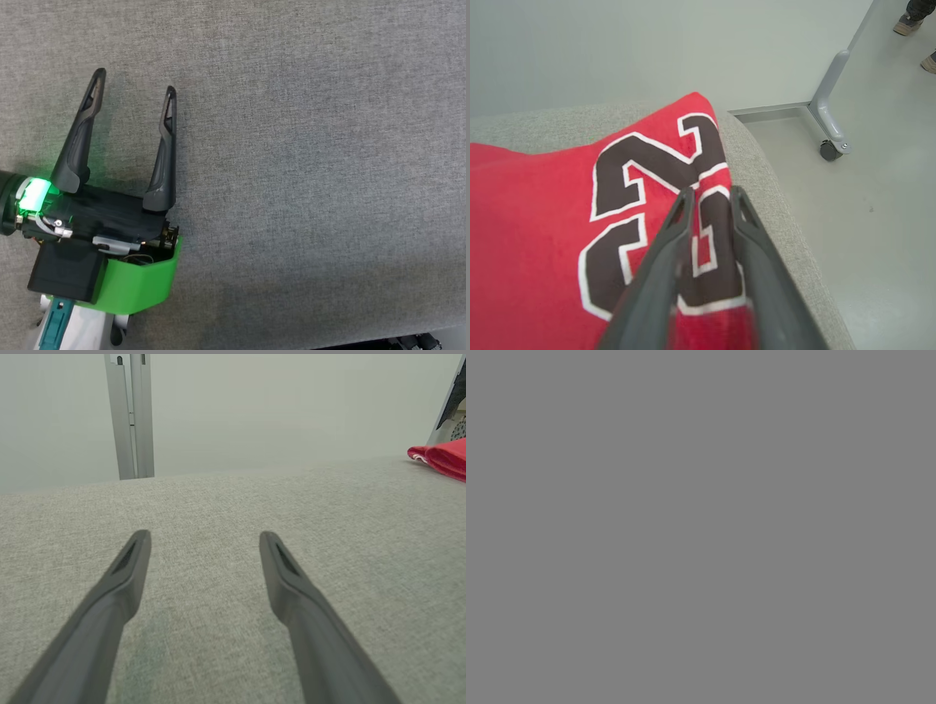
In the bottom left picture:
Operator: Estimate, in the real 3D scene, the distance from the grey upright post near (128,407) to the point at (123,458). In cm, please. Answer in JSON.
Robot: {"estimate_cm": 10.4}
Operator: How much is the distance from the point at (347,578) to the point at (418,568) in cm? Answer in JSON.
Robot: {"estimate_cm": 4.9}
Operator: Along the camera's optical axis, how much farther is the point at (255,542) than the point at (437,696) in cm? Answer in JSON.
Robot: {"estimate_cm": 6.9}
